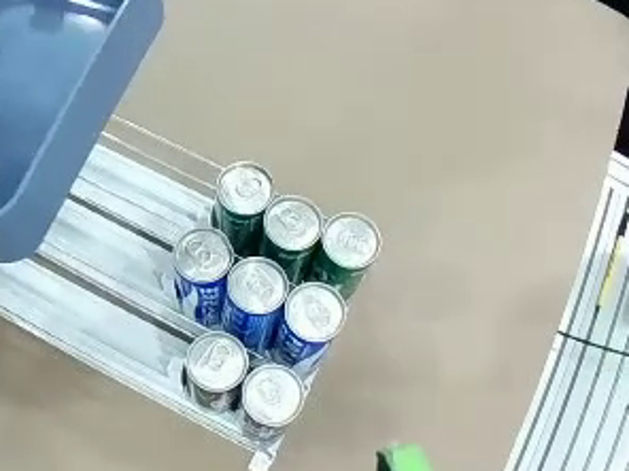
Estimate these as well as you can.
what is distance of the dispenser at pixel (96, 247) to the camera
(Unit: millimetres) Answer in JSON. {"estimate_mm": 767}
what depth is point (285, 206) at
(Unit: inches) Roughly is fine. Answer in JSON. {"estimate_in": 26}
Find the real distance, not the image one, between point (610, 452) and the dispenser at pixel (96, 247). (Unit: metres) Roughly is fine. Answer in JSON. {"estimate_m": 0.68}
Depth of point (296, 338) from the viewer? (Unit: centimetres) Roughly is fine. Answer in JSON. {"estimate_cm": 63}
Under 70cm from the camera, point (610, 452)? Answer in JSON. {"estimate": false}
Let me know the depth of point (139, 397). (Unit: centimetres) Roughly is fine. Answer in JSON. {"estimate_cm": 72}
